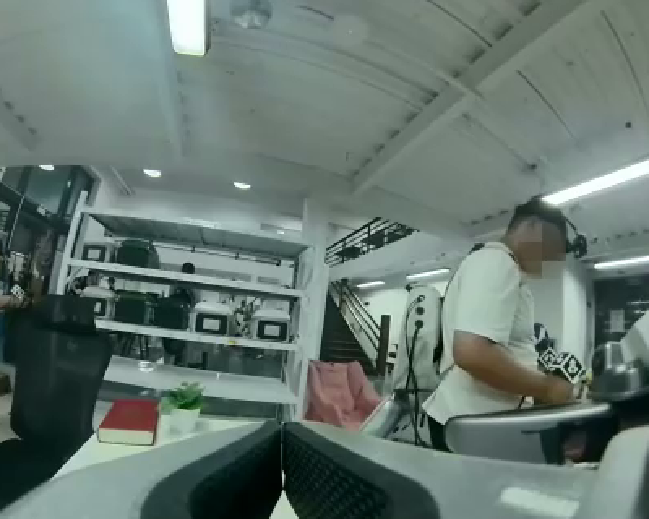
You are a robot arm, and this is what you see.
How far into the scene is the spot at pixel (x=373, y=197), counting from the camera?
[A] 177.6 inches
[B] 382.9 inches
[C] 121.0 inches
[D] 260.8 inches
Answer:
[C]
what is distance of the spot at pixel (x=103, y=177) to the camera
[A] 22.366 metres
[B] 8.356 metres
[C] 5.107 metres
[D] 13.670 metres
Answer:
[C]
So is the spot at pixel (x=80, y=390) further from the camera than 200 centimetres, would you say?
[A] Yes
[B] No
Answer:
[B]
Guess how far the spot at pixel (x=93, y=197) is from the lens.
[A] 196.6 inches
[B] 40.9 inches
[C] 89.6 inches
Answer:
[A]
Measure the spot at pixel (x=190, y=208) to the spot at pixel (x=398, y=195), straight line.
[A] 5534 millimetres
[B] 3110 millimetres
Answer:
[A]
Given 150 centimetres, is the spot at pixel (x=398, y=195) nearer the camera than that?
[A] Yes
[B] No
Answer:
[B]
